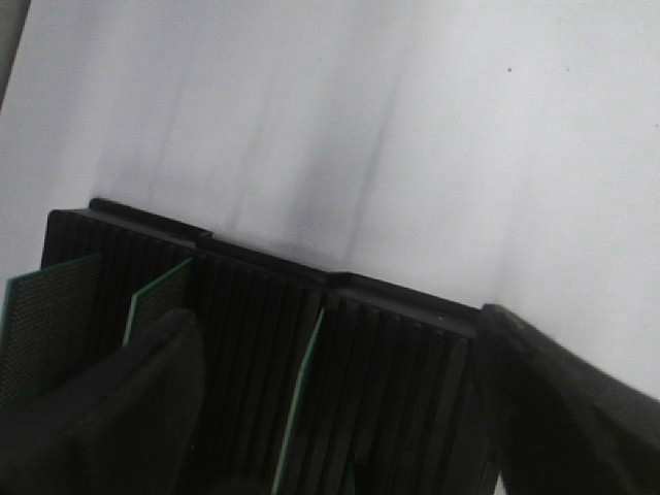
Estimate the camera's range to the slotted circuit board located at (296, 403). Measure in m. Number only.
0.195
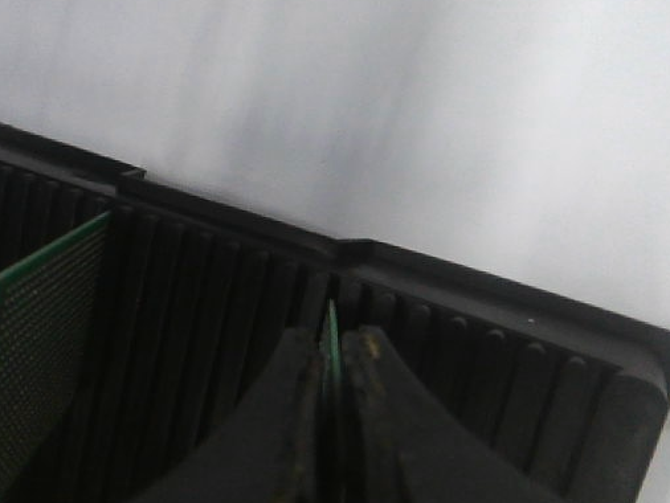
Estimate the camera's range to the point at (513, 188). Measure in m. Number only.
0.192
